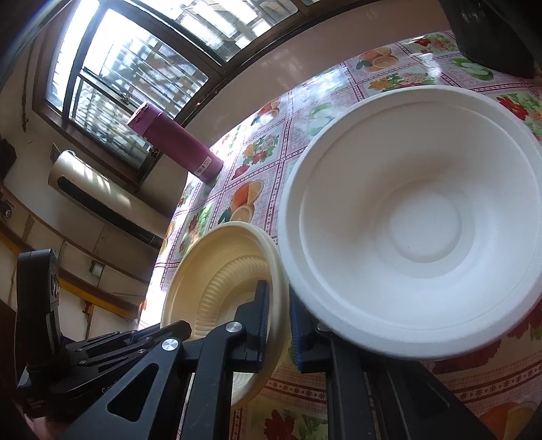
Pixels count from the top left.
| the spot at pixel (381, 135) distance from viewpoint | 12 cm |
| lens-to-spot at pixel (386, 216) distance | 13 cm |
| deeper of the spot at pixel (118, 244) and the spot at pixel (335, 290) | the spot at pixel (118, 244) |
| distance camera to the spot at pixel (243, 86) | 90 cm |
| the spot at pixel (123, 100) distance to camera | 99 cm |
| d(the spot at pixel (381, 135), the spot at pixel (123, 100)) | 175 cm |
| spatial distance the spot at pixel (243, 86) to the spot at pixel (118, 244) | 176 cm |
| spatial distance the spot at pixel (320, 74) to the spot at pixel (335, 290) | 43 cm |
